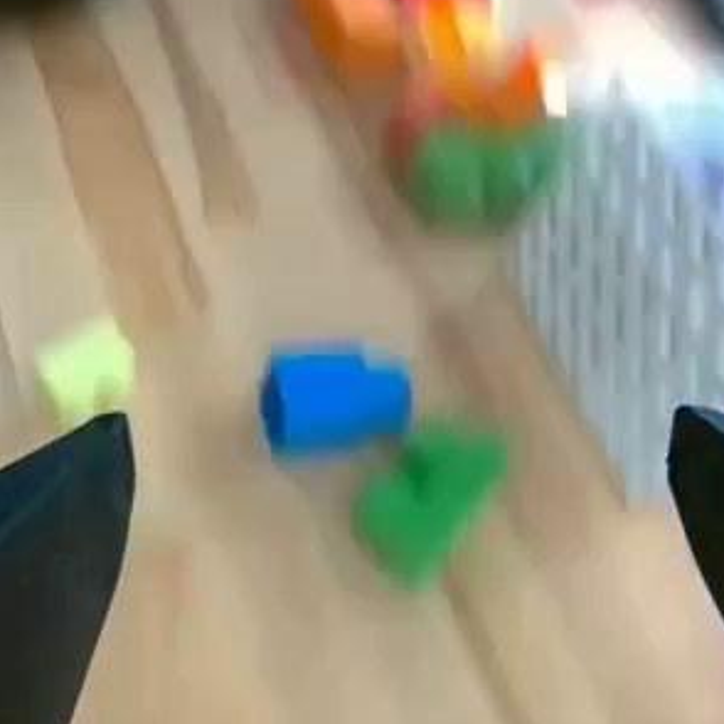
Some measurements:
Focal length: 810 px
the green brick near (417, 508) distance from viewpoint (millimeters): 299
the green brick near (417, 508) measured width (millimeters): 34
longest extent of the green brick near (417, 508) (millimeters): 65
